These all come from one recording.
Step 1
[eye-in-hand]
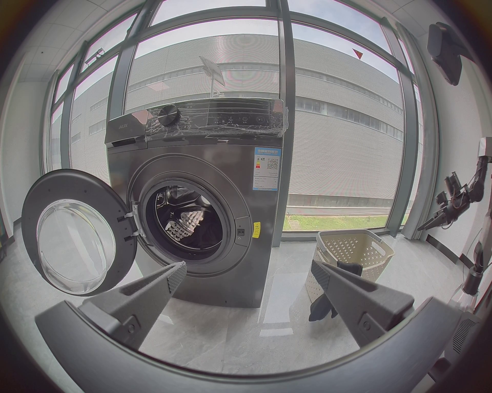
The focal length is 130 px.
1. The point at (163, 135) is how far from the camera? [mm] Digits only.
305
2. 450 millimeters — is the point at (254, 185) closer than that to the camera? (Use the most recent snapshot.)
Yes.
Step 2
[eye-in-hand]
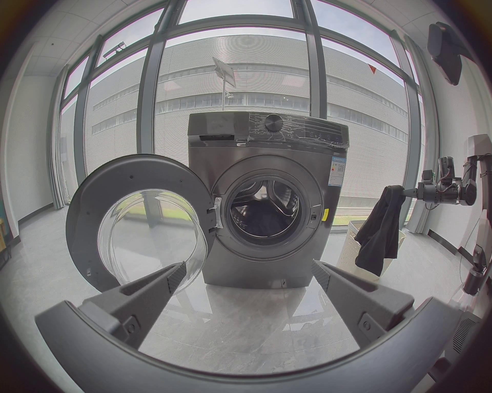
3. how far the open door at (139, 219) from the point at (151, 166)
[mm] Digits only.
132
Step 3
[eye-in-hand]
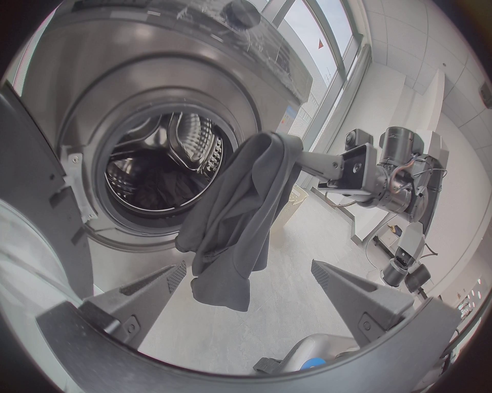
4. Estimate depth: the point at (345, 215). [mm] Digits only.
2215
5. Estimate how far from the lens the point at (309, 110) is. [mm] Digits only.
1509
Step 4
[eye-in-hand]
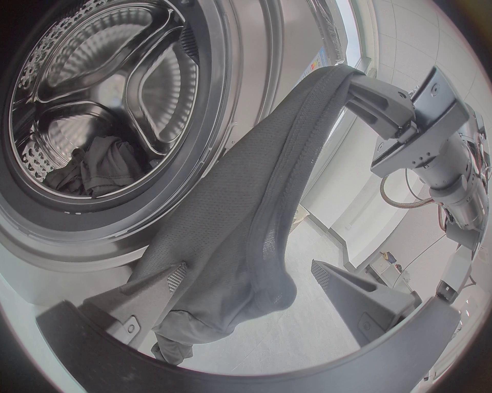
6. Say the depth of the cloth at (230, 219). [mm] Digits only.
87
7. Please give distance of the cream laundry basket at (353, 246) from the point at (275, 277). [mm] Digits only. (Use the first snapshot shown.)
515
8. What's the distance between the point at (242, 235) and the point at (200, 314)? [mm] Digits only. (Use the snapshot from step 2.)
451
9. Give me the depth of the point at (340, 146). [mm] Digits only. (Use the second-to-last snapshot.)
1808
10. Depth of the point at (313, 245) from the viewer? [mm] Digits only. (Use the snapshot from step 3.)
1069
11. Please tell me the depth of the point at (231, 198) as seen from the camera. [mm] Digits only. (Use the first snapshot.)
366
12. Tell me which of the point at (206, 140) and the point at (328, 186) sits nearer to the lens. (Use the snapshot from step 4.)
point at (206, 140)
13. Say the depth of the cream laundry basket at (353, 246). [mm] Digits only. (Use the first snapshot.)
622
